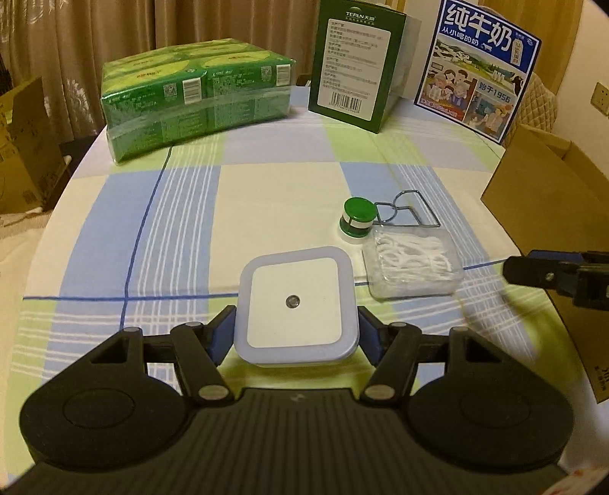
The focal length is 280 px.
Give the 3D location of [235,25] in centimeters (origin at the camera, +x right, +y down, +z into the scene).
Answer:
(-27.8, -96.3, 97.0)

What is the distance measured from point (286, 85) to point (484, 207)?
32.6cm

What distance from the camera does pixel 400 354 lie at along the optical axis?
3.09 inches

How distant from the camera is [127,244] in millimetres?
229

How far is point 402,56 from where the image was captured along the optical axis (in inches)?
13.57

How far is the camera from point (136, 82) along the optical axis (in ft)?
0.853

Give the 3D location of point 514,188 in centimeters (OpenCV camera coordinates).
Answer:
(27.0, -6.7, 27.4)

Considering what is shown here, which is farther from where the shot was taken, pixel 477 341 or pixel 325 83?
pixel 325 83

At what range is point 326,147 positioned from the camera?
365 mm

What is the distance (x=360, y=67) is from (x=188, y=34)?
41.22 inches

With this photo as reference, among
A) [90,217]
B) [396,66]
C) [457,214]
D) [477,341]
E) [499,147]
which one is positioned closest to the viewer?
[477,341]

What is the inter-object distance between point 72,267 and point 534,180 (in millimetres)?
497

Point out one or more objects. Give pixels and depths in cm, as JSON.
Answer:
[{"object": "small green-capped bottle", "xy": [357, 221], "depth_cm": 23.9}, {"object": "blue milk carton", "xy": [479, 64], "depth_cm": 40.3}, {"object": "green carton", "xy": [353, 64], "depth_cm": 35.1}, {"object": "square white night light", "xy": [296, 306], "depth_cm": 13.6}]

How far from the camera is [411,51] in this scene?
0.421 m

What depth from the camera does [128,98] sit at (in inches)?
9.87

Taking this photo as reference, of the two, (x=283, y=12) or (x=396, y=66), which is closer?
(x=396, y=66)

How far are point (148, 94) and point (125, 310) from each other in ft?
0.784

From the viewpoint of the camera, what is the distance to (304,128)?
0.395 meters
